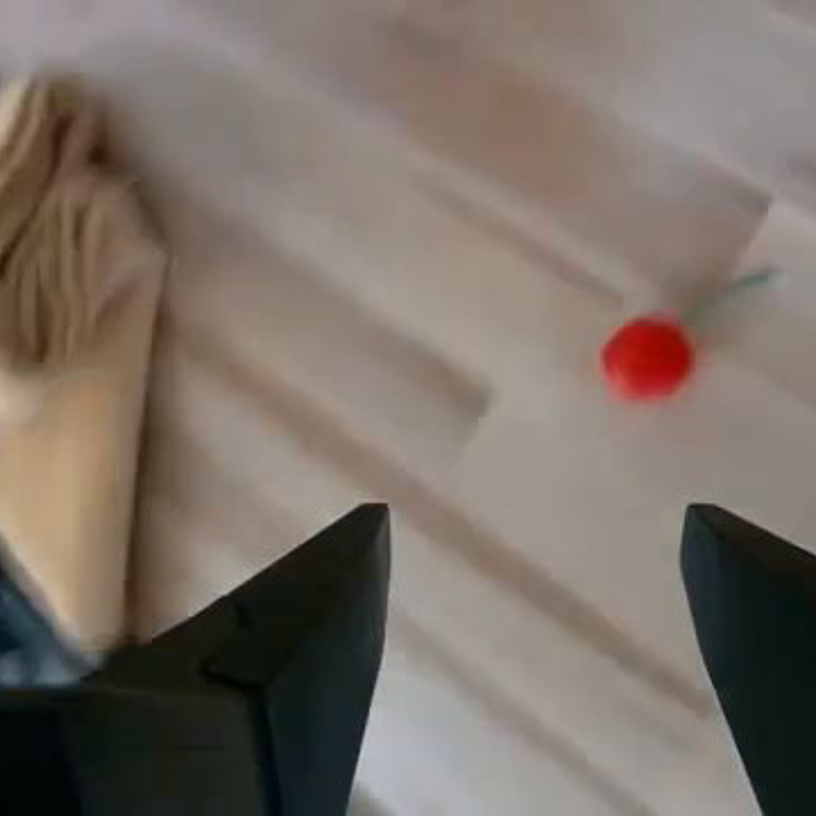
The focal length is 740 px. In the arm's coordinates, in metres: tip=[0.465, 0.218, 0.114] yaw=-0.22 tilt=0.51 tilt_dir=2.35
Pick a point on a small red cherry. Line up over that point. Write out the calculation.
Small red cherry: pixel (647, 354)
Spot straight below the gripper: (694, 449)
Offset right in the image ≈ -0.010 m
Offset up in the image ≈ 0.027 m
Image right, in the arm's axes = (cos(yaw), sin(yaw)) = (cos(-0.22), sin(-0.22)) = (0.976, -0.218)
Image up, in the arm's axes = (-sin(yaw), cos(yaw)) = (0.218, 0.976)
Move = offset right · image right + offset up · image up = -0.010 · (0.976, -0.218) + 0.027 · (0.218, 0.976) = (-0.004, 0.029) m
New position = tip + move = (0.465, 0.218) + (-0.004, 0.029) = (0.461, 0.247) m
Length of the move = √((-0.004)² + 0.029²) = 0.029 m
Lined up to begin with (within 0.02 m)? 0.029 ≥ 0.02, so no
